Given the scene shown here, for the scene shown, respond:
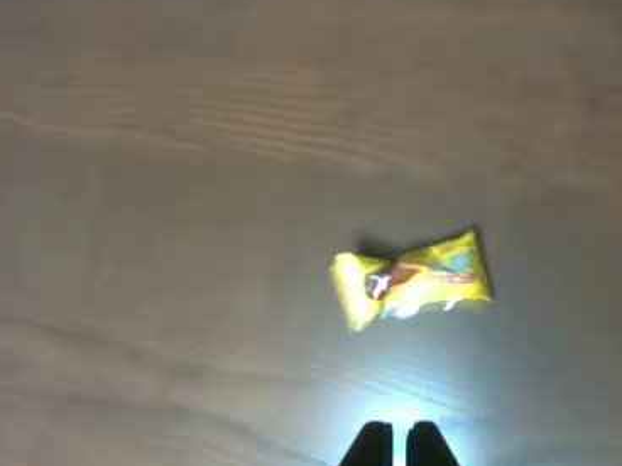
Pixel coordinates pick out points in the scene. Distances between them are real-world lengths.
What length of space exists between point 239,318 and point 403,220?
16.8 centimetres

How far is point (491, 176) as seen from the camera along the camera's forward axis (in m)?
0.415

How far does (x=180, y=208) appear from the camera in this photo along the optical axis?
0.522 meters

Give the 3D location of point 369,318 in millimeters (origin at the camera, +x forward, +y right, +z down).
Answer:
(427, 46, 67)

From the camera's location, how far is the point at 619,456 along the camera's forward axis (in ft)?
1.197

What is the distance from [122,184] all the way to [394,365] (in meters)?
0.306

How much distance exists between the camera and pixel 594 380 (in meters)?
0.375

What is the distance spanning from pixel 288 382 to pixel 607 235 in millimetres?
283

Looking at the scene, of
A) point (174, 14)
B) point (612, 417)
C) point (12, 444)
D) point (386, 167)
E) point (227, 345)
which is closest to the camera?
point (612, 417)

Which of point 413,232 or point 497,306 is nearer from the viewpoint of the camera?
point 497,306

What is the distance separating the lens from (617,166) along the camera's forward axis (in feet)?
1.244

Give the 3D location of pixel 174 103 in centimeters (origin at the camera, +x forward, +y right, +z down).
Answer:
(53.2, -12.2, -11.8)

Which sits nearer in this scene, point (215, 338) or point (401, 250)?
point (401, 250)

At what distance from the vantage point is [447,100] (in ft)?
1.422

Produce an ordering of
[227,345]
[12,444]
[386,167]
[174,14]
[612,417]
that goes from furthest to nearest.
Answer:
1. [12,444]
2. [174,14]
3. [227,345]
4. [386,167]
5. [612,417]

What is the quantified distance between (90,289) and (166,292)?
0.275 feet

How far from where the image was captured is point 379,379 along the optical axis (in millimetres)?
439

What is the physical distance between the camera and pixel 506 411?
0.398m

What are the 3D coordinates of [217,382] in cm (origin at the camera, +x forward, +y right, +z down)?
(49.5, -8.0, 13.2)

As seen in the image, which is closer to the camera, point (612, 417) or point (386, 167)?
point (612, 417)

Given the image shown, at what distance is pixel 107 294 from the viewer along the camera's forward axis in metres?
0.546

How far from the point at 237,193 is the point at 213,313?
10.8cm

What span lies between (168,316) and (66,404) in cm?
14.1
